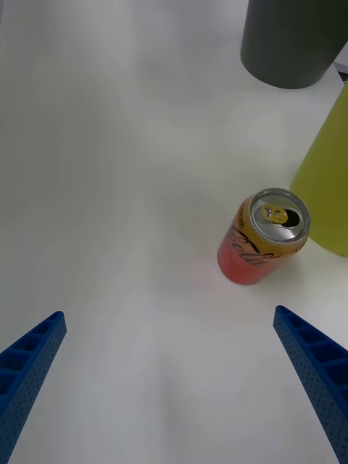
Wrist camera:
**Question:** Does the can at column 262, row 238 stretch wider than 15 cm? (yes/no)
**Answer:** no

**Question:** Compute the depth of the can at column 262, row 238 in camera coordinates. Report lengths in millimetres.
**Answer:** Roughly 245 mm from the viewpoint.

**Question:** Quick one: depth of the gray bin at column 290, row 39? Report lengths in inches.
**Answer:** Close to 17 in.

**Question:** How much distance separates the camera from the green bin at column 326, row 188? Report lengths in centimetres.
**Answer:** Around 31 cm.

